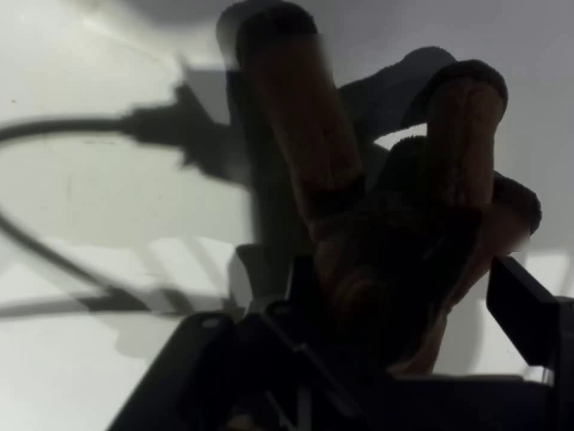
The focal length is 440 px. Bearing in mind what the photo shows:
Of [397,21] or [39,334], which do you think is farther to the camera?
[39,334]

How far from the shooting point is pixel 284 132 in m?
0.155

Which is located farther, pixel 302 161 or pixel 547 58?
pixel 547 58

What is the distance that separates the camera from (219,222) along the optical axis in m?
0.199

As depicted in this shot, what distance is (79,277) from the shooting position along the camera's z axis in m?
0.200

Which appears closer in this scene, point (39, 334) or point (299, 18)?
point (299, 18)

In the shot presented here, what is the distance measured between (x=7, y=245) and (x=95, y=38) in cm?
9.3

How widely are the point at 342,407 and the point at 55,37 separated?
0.159 m

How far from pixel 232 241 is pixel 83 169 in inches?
2.65

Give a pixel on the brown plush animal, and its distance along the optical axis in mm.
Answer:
(321,120), 151 mm

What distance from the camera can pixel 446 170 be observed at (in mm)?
143

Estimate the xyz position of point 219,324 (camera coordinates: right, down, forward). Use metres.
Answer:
(-0.017, 0.028, 0.113)

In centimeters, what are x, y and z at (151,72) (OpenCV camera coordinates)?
(-5.1, -5.4, 17.2)

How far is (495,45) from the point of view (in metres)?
0.184

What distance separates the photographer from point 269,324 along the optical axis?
116 millimetres

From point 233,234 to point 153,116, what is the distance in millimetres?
60

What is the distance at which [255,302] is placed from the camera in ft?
0.711

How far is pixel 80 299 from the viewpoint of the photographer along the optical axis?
0.669 feet
